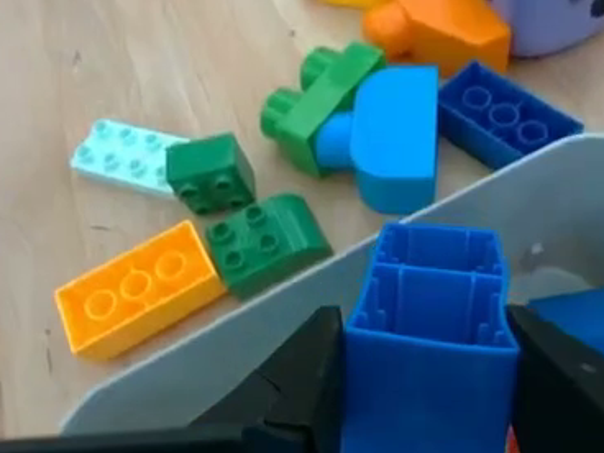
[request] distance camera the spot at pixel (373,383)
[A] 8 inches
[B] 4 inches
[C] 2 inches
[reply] B
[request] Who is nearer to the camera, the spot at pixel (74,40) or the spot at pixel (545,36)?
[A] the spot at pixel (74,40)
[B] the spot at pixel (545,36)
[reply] B
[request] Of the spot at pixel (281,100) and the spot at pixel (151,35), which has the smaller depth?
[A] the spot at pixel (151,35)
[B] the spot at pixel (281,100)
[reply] B
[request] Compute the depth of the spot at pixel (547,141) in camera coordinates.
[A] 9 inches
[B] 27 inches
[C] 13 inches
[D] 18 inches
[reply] A
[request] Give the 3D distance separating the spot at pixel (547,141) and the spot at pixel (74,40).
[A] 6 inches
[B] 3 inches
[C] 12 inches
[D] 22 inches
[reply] C
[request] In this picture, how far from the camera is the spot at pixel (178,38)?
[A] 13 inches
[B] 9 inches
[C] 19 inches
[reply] A
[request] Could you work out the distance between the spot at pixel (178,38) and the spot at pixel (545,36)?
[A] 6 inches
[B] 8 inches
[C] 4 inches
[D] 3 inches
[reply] B
